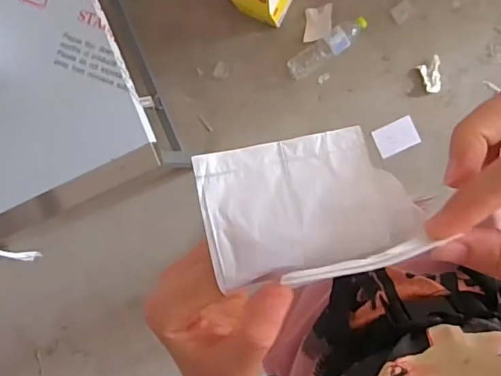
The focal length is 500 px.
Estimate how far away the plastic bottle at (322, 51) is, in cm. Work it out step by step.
Endpoints: (290, 74), (365, 19)
Physical span ~ 25.8 cm
Span in the image = sqrt((365 - 290)**2 + (74 - 19)**2) = 93 px
Distance = focal length * physical span / span in the image = 500 * 25.8 / 93 = 138.7 cm
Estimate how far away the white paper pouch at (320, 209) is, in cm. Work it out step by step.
Endpoints: (211, 255), (430, 214)
Physical span ~ 10.0 cm
Span in the image = sqrt((430 - 211)**2 + (255 - 214)**2) = 223 px
Distance = focal length * physical span / span in the image = 500 * 10.0 / 223 = 22.4 cm
